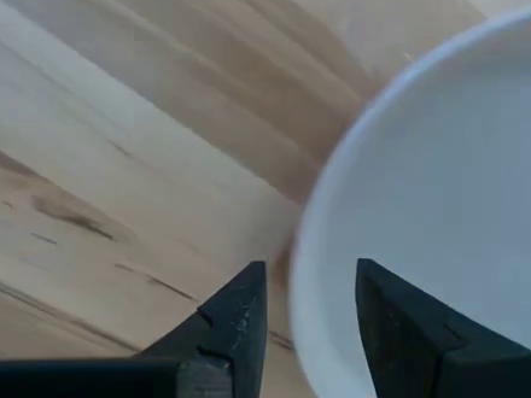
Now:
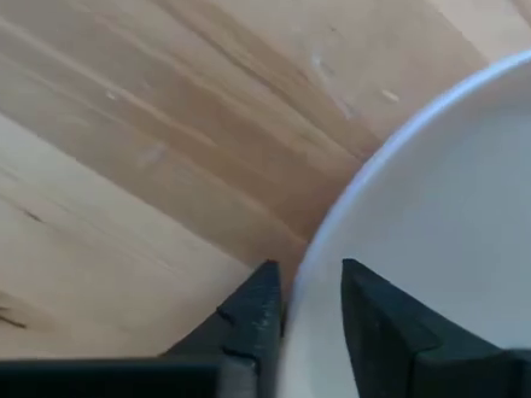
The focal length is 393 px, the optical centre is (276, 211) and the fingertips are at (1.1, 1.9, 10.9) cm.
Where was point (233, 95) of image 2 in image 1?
[272, 51]
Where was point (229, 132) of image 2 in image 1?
[267, 80]
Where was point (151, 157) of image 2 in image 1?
[206, 100]
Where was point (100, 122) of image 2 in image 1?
[169, 72]
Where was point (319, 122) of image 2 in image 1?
[339, 72]
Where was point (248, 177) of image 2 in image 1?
[280, 116]
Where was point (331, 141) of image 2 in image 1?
[347, 87]
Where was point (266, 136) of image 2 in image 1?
[295, 83]
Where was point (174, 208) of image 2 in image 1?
[223, 142]
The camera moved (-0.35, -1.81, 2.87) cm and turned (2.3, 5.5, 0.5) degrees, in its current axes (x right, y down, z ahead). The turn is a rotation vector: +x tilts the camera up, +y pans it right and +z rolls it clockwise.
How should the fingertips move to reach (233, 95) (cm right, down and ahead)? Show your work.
In image 1: (272, 51)
Lens distortion: small
Without the rotation = (272, 51) rotated by (-2.3, -5.5, -0.5) degrees = (233, 68)
Shift in y = 68 - 95 = -27 px
Pixels from centre = 68 - 211 = -143 px
Depth = (focal length * move down - pixels from centre * move ahead) / shift = (393 * (-1.81) - (-143) * 2.87) / (-27) = (-711.33 - (-410.41)) / (-27) = -300.92 / (-27) = 11.1 cm
Right of the camera = (x - centre x) * depth / focal length = (233 - 276) * 11.1 / 393 = -1.2 cm
Down from the camera = (y - centre y) * depth / focal length = (95 - 211) * 11.1 / 393 = -3.3 cm
From the fingertips = (right, down, depth) - fingertips = (-1.2, -3.3, 11.1) - (1.1, 1.9, 10.9) = (-2.3, -5.2, 0.2) cm
Between the fingers? no
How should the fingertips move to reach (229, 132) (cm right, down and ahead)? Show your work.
In image 1: (267, 80)
Lens distortion: small
Without the rotation = (267, 80) rotated by (-2.3, -5.5, -0.5) degrees = (228, 97)
Shift in y = 97 - 132 = -35 px
Pixels from centre = 97 - 211 = -114 px
Depth = (focal length * move down - pixels from centre * move ahead) / shift = (393 * (-1.81) - (-114) * 2.87) / (-35) = (-711.33 - (-327.18)) / (-35) = -384.15 / (-35) = 11.0 cm
Right of the camera = (x - centre x) * depth / focal length = (229 - 276) * 11.0 / 393 = -1.3 cm
Down from the camera = (y - centre y) * depth / focal length = (132 - 211) * 11.0 / 393 = -2.2 cm
From the fingertips = (right, down, depth) - fingertips = (-1.3, -2.2, 11.0) - (1.1, 1.9, 10.9) = (-2.4, -4.1, 0.1) cm
Between the fingers? no
